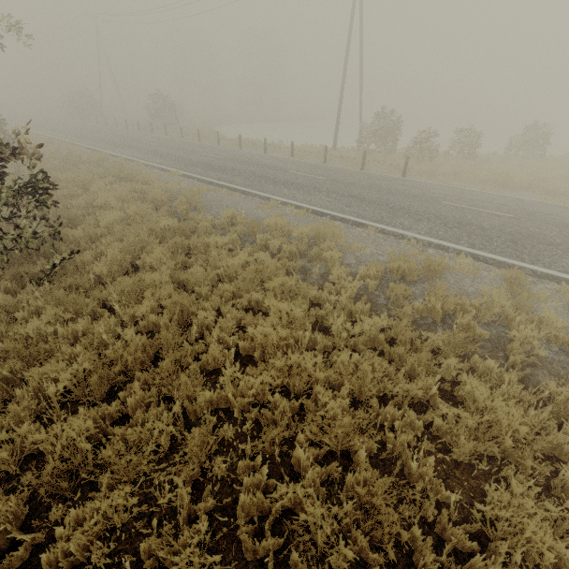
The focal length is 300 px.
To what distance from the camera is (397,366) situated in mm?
4801

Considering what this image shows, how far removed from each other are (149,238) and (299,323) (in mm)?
5127

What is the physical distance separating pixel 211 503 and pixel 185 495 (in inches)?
12.5

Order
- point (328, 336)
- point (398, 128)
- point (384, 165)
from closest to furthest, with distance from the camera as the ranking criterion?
1. point (328, 336)
2. point (384, 165)
3. point (398, 128)

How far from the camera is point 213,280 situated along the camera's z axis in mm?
6708

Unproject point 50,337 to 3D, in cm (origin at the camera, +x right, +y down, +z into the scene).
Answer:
(-383, 87, 487)

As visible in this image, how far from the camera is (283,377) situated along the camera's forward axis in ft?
14.4

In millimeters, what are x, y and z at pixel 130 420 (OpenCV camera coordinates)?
(-1880, 1665, 3634)

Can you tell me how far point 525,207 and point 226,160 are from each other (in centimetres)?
1433

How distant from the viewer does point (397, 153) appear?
2227 cm

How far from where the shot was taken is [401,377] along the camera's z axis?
168 inches

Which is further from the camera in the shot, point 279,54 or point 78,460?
point 279,54

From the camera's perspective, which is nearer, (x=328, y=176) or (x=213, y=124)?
(x=328, y=176)

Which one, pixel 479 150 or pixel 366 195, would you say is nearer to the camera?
pixel 366 195

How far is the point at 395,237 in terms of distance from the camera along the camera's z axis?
8.84 m

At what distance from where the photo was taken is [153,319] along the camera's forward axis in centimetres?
530

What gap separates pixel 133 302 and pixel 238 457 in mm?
3370

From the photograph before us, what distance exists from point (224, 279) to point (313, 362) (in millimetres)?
3434

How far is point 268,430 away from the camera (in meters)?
3.69

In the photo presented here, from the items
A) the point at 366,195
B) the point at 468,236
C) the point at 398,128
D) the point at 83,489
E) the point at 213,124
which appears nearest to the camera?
the point at 83,489
